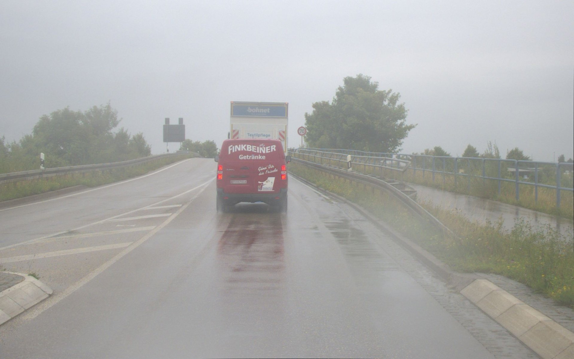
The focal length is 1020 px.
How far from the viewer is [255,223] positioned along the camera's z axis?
83.9 feet

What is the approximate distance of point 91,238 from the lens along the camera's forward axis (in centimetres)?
1927

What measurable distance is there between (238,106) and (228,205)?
19.2 metres

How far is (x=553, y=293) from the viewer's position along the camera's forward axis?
1043 cm

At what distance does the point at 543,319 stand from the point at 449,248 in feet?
20.7

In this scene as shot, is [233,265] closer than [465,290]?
No

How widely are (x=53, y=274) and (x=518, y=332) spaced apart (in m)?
6.90

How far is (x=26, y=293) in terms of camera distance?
10525mm

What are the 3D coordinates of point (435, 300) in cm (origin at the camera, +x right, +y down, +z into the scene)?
(166, 137, 1130)

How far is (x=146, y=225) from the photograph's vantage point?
2265 centimetres

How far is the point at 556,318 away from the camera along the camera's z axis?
914 centimetres

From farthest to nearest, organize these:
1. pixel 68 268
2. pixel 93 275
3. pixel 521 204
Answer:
pixel 521 204, pixel 68 268, pixel 93 275

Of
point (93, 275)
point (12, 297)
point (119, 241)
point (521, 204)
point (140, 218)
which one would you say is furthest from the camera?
point (521, 204)

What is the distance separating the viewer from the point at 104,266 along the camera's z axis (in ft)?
48.0

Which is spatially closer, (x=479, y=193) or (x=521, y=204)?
(x=521, y=204)

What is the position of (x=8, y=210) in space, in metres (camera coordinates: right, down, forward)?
(-7.75, 0.96, 28.70)

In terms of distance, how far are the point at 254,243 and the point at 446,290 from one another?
1351 centimetres

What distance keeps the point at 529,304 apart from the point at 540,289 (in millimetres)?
776

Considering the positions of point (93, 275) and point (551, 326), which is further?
point (93, 275)

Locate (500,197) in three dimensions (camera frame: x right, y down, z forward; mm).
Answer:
(6493, 638, 30850)

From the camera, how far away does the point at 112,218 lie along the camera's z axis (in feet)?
80.4

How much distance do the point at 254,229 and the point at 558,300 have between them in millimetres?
15884

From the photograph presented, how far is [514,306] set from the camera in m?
9.99
